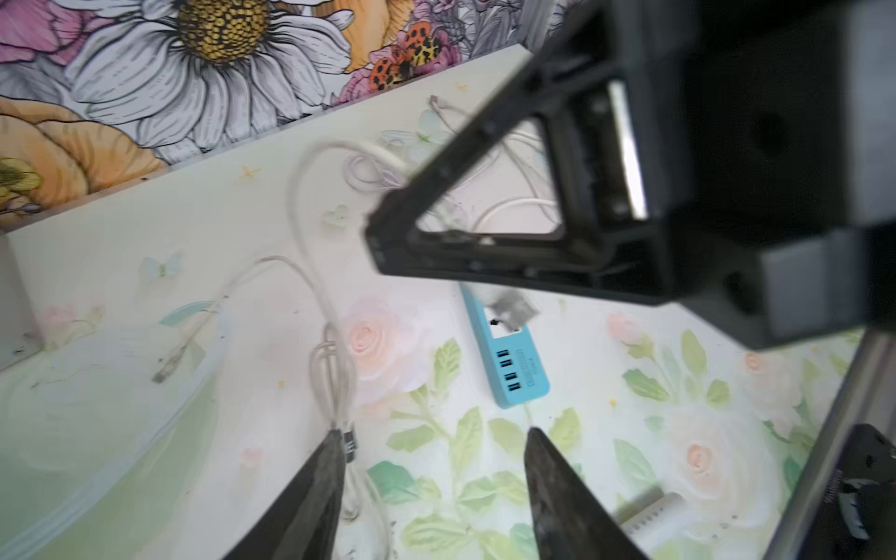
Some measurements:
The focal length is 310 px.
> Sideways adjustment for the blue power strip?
The left/right gap between the gripper fingers and the blue power strip measures 3.1 inches to the right.
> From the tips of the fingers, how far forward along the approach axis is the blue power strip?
The blue power strip lies ahead of the gripper tips, along the gripper axis, by 6.7 inches.
